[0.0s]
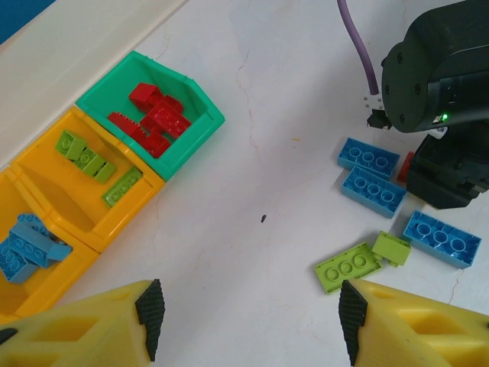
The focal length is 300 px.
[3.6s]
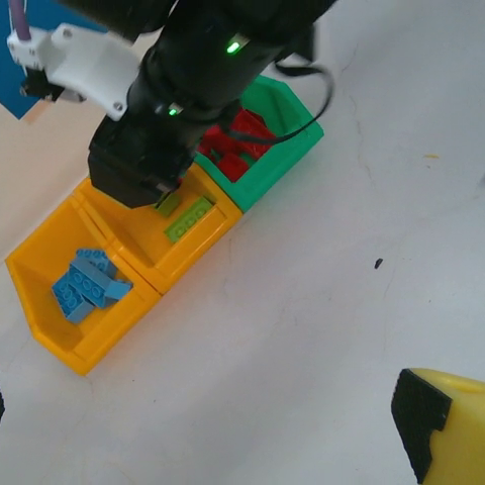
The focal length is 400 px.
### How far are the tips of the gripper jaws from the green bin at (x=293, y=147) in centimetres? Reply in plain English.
The separation between the fingertips and the green bin at (x=293, y=147) measures 36.1 cm.

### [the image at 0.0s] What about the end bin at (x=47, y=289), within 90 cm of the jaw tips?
yes

